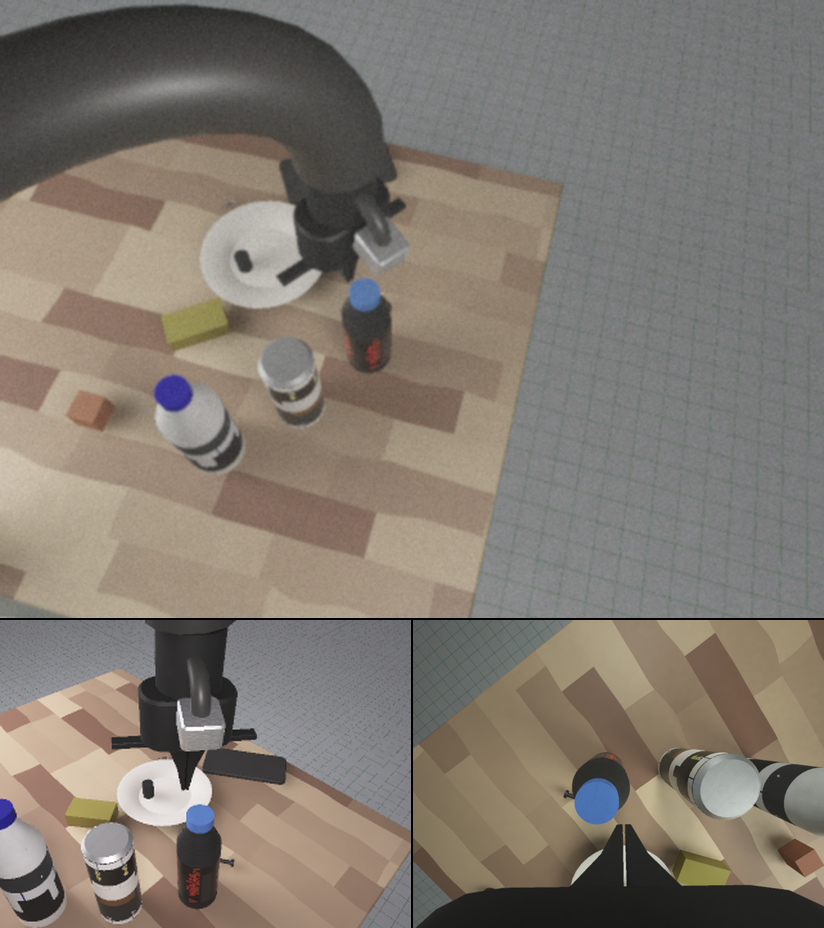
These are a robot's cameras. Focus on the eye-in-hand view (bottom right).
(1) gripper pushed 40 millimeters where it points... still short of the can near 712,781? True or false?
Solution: True
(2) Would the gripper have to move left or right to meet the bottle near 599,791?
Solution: Left
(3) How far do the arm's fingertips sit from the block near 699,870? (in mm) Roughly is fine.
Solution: 242 millimeters
